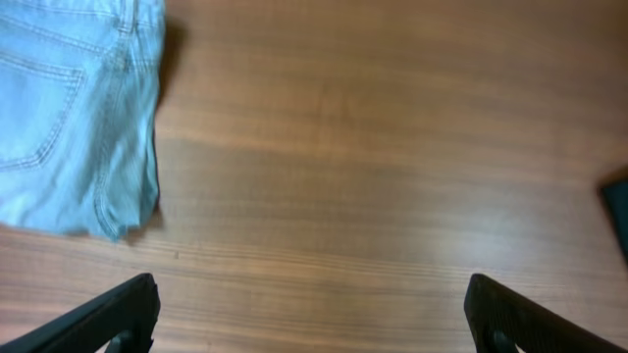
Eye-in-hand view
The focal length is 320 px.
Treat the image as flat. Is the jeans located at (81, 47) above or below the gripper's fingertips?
above
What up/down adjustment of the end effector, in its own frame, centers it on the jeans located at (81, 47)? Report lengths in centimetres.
up: 4.9 centimetres
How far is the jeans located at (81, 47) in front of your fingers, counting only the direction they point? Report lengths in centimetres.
28.6 centimetres
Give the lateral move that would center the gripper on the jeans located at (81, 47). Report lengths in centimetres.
left: 24.5 centimetres
